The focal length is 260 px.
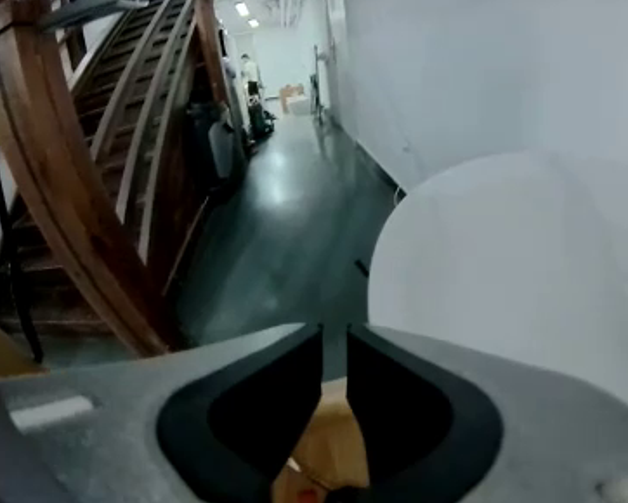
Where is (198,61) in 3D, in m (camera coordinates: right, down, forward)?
(-1.106, -1.682, 1.916)

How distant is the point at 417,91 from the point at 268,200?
4.505 feet

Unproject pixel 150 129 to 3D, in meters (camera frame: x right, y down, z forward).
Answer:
(-0.771, -0.528, 1.025)

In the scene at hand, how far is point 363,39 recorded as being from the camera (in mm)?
1627

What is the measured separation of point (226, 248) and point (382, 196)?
3.771 ft

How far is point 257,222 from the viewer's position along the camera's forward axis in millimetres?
1832

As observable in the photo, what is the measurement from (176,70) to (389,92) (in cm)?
153.7

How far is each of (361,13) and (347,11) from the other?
495mm

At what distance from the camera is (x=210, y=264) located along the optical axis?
154.4cm

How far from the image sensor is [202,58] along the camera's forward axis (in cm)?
193.3

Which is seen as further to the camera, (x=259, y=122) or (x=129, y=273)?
(x=259, y=122)

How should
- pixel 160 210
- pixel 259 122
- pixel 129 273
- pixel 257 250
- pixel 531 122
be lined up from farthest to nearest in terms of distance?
1. pixel 259 122
2. pixel 257 250
3. pixel 160 210
4. pixel 129 273
5. pixel 531 122

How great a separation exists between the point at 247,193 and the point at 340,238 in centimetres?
103.6

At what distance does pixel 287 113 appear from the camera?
3948 mm

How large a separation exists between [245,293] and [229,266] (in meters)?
0.247

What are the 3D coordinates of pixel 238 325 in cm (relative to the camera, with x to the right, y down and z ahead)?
(-34.6, 34.5, 121.4)

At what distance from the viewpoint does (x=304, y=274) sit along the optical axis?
1.411 meters

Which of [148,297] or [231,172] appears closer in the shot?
[148,297]

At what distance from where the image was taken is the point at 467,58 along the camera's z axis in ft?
2.232

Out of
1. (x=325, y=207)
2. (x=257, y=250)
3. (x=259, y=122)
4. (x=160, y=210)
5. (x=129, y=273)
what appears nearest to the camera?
(x=129, y=273)

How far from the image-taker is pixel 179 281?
54.84 inches

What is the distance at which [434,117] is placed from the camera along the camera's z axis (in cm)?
103.9
